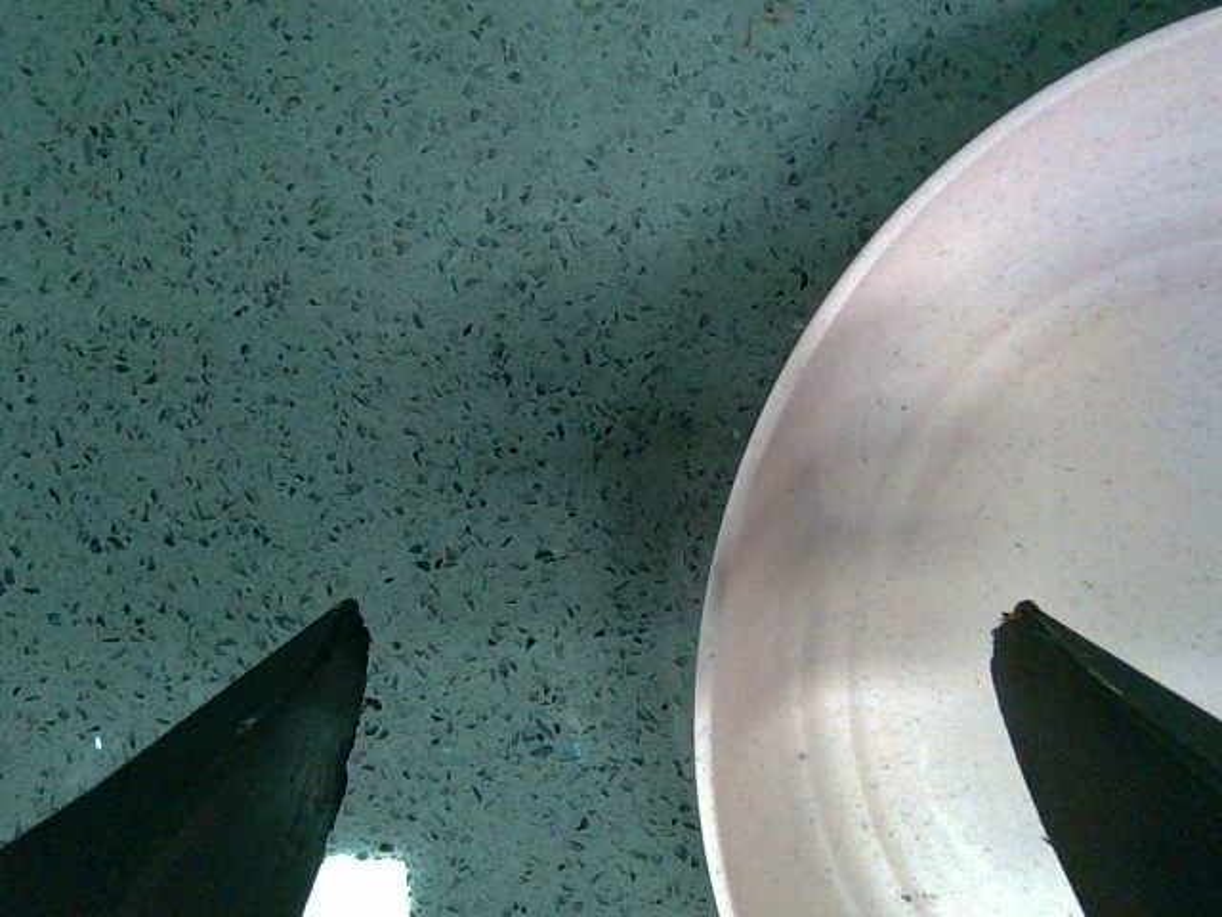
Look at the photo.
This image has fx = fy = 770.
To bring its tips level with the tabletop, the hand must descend 4 cm.
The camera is 14 cm above the tabletop.
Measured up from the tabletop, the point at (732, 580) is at 3 cm.
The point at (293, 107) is 0 cm above the tabletop.
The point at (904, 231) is 3 cm above the tabletop.
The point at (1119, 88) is 3 cm above the tabletop.
